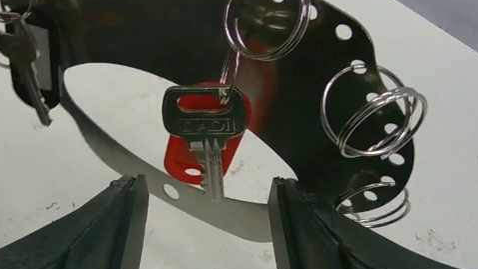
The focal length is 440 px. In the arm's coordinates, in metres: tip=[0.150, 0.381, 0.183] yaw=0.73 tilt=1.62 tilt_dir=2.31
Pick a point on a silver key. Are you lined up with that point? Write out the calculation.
Silver key: pixel (206, 127)
Spot straight below the gripper: (207, 184)
Offset right in the picture ≈ -0.004 m
Offset up in the picture ≈ 0.004 m
Picture right, in the arm's axes = (cos(yaw), sin(yaw)) = (cos(0.73), sin(0.73)) = (0.745, 0.667)
Picture up, in the arm's axes = (-sin(yaw), cos(yaw)) = (-0.667, 0.745)
Move = offset right × picture right + offset up × picture up = -0.004 × (0.745, 0.667) + 0.004 × (-0.667, 0.745) = (-0.006, 0.000) m
New position = tip + move = (0.150, 0.381) + (-0.006, 0.000) = (0.144, 0.381) m
Distance to move = √((-0.006)² + 0.000²) = 0.006 m
Lined up (within 0.02 m)? 0.006 < 0.02, so yes
